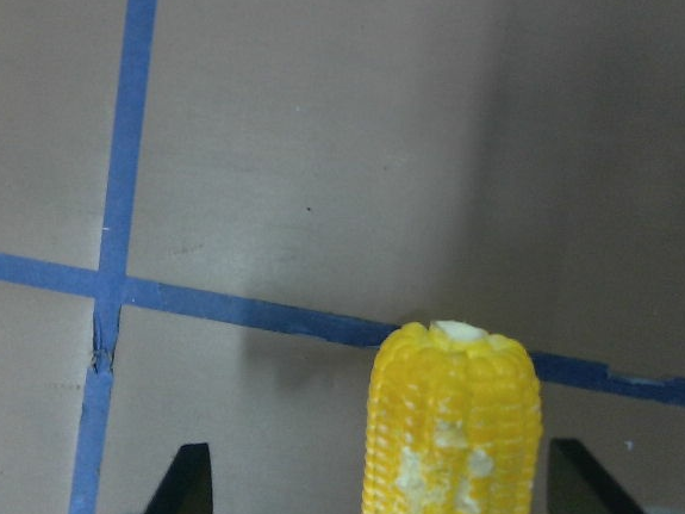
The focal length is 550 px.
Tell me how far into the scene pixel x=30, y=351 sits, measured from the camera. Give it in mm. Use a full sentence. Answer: The depth of pixel x=30, y=351 is 198 mm.
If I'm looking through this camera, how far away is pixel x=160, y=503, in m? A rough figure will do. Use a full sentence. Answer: Along the camera's viewing axis, pixel x=160, y=503 is 0.12 m out.
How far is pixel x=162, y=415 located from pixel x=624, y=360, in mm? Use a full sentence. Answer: The direct distance between pixel x=162, y=415 and pixel x=624, y=360 works out to 163 mm.
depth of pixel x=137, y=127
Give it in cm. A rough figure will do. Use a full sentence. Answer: Along the camera's viewing axis, pixel x=137, y=127 is 19 cm out.
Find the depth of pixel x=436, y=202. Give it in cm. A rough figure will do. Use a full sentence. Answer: Pixel x=436, y=202 appears at a camera distance of 19 cm.
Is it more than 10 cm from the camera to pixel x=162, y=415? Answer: Yep
